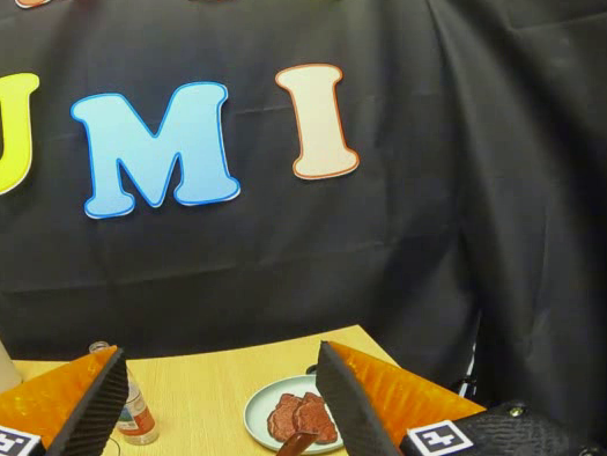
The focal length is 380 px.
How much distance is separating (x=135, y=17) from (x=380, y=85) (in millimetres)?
644

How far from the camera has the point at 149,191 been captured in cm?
74.4

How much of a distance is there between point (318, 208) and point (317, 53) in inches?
17.14

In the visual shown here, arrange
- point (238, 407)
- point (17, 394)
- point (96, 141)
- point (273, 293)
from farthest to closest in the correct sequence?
point (273, 293), point (96, 141), point (238, 407), point (17, 394)

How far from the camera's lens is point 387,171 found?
0.919 m

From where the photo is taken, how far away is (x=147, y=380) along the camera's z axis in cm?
63.6

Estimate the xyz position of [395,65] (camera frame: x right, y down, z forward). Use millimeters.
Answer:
(268, -472, 884)

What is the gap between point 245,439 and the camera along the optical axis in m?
0.487

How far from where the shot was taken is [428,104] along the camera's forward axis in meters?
0.909

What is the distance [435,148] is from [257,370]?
736 millimetres

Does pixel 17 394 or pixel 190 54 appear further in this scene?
pixel 190 54

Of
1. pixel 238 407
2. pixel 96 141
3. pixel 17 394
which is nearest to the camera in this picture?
pixel 17 394

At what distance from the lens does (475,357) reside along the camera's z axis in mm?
938

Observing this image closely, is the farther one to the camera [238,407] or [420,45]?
[420,45]

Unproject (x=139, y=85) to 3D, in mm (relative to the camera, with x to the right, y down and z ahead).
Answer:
(-354, -361, 710)

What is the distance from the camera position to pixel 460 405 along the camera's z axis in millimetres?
97

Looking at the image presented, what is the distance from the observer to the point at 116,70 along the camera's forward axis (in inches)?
27.04

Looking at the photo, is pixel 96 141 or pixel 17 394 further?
pixel 96 141

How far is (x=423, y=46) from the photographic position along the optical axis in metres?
0.895

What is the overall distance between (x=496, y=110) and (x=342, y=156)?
1.404ft

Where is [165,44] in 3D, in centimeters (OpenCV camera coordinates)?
(-29.9, -48.0, 71.7)

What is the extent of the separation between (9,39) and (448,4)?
119.6 centimetres

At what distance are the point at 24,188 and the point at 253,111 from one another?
1.856 feet
